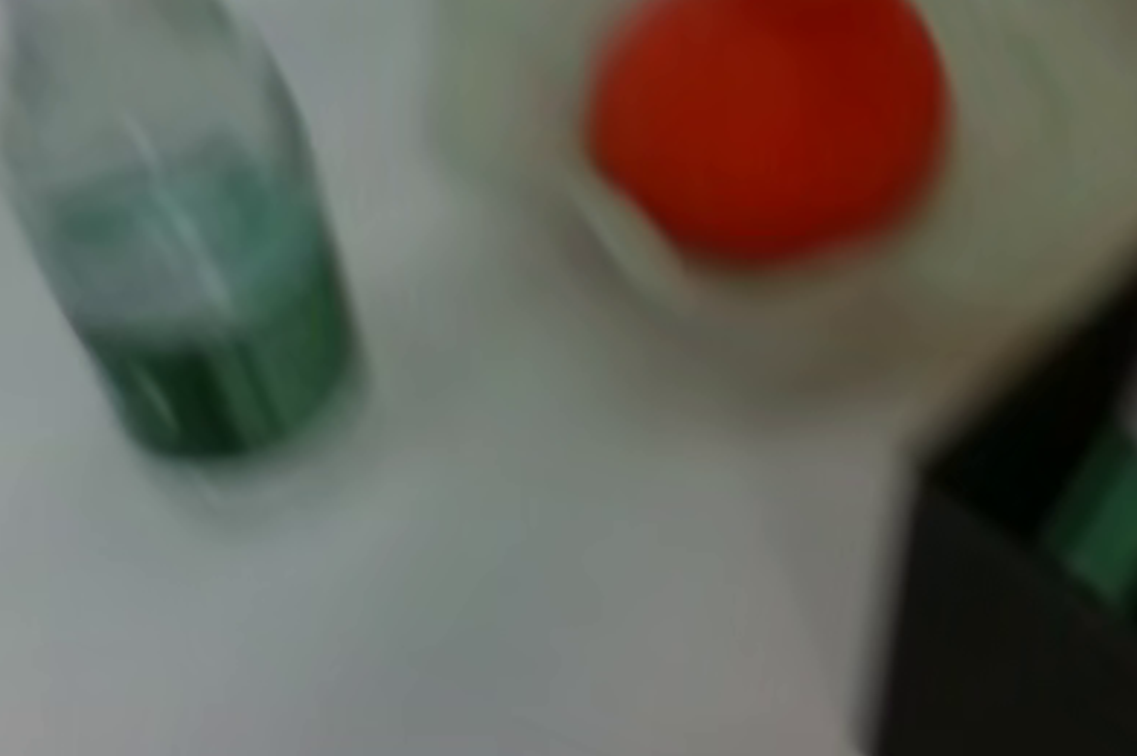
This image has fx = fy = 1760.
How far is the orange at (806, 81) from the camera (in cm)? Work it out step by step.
Real span ≈ 7.5 cm
Opposite edges: (638, 207), (908, 6)
Apparent span = √((908 - 638)² + (207 - 6)²) = 337 px
Depth = focal length × real span / apparent span = 1760 × 7.5 / 337 = 39.2 cm
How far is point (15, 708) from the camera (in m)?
0.38
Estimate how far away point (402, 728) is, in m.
0.36
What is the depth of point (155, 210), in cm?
32.8
